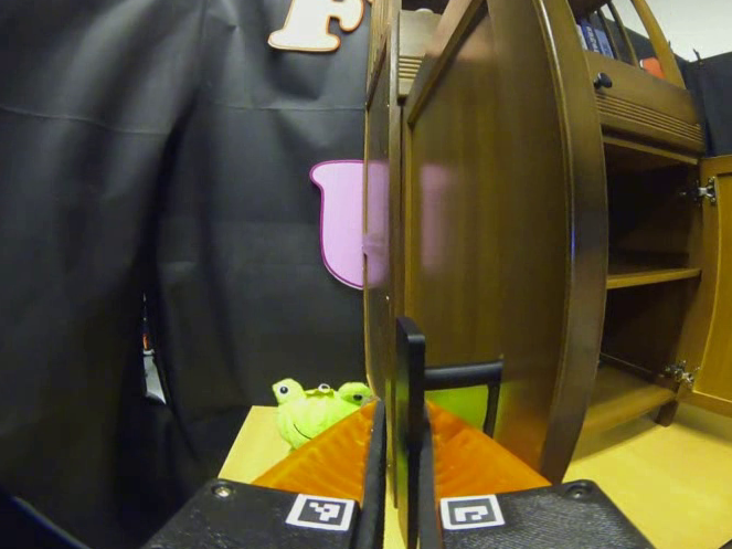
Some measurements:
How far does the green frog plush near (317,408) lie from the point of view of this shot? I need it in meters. Looks like 0.146 m.
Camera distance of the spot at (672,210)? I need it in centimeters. That's 16.9 cm.
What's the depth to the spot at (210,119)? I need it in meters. Around 0.214 m.
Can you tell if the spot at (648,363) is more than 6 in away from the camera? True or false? True
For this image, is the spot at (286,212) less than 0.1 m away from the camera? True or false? False
